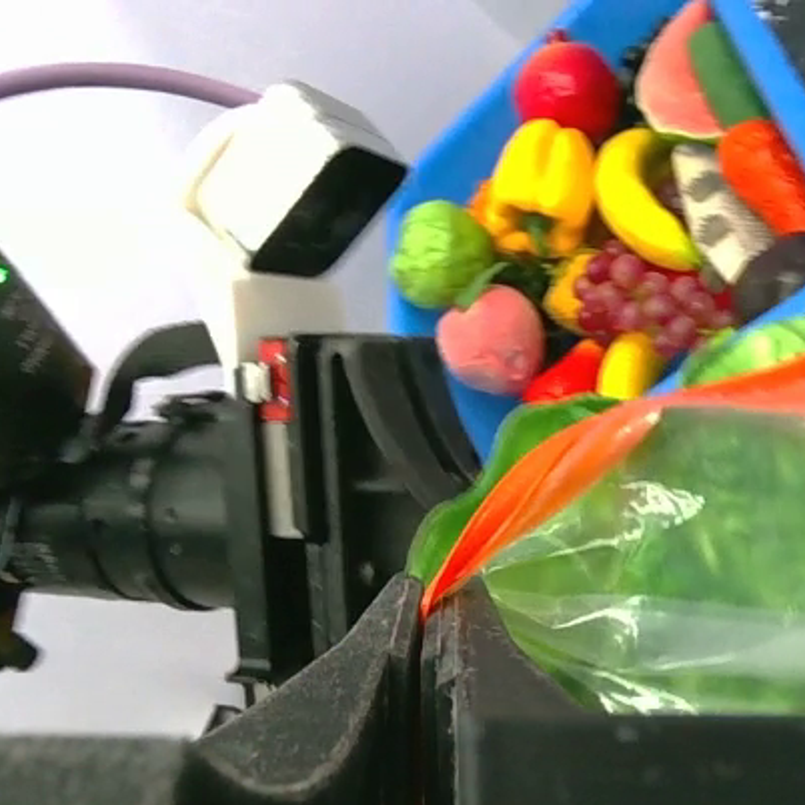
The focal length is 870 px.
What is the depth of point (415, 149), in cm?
85.3
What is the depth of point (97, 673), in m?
0.77
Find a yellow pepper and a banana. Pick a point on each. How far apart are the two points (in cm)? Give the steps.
Yellow pepper: pixel (535, 209), depth ≈ 56.8 cm
Banana: pixel (647, 229), depth ≈ 53.7 cm
Offset in the image plane ≈ 7.1 cm
Depth offset = 56.8 − 53.7 = 3.1 cm
Total distance = √(offset in the image plane² + depth offset²) = √(7.1² + 3.1²) = 7.7 cm
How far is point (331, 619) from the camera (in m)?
0.23
